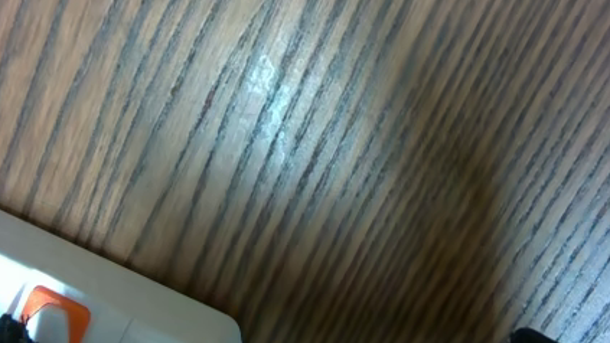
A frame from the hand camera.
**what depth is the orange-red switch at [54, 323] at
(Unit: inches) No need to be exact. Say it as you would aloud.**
Four inches

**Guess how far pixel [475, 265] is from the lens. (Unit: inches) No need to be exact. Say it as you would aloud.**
Four inches

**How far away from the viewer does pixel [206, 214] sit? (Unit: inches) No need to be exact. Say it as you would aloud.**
Four inches

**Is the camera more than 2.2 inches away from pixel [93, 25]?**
Yes

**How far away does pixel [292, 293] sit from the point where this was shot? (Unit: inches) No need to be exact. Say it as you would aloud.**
Four inches

